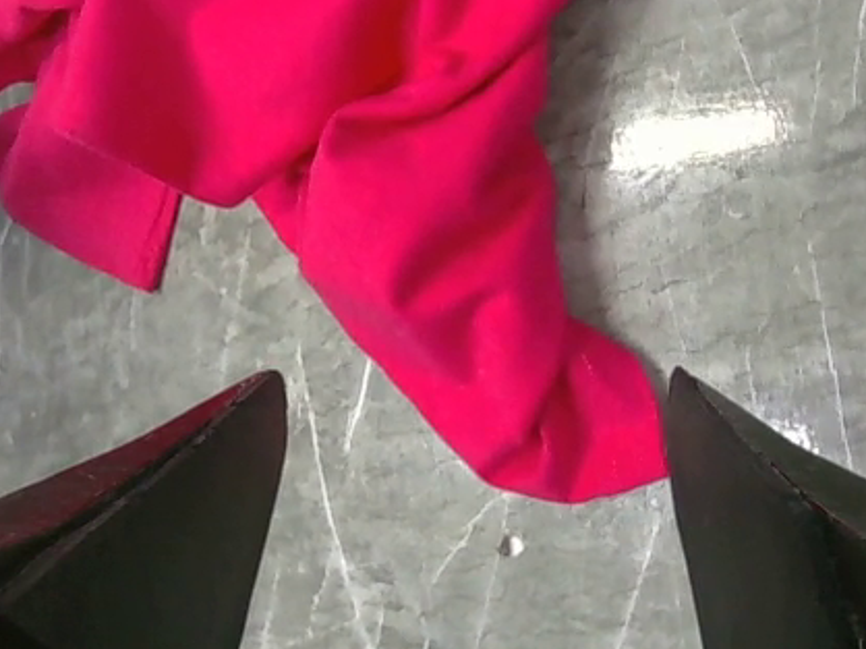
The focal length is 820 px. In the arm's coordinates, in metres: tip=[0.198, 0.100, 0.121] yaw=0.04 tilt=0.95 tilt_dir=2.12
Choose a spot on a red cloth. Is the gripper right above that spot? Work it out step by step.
Red cloth: pixel (284, 3)
Where the gripper would land: (704, 327)
Gap right in the picture ≈ -0.124 m
Gap up in the picture ≈ 0.102 m
Picture right, in the arm's axes = (cos(yaw), sin(yaw)) = (cos(0.04), sin(0.04)) = (0.999, 0.040)
Picture up, in the arm's axes = (-sin(yaw), cos(yaw)) = (-0.040, 0.999)
Move = gap right × picture right + gap up × picture up = -0.124 × (0.999, 0.040) + 0.102 × (-0.040, 0.999) = (-0.128, 0.097) m
New position = tip + move = (0.198, 0.100) + (-0.128, 0.097) = (0.070, 0.197) m
Length of the move = √((-0.128)² + 0.097²) = 0.161 m
Lined up (within 0.02 m)? 0.161 ≥ 0.02, so no
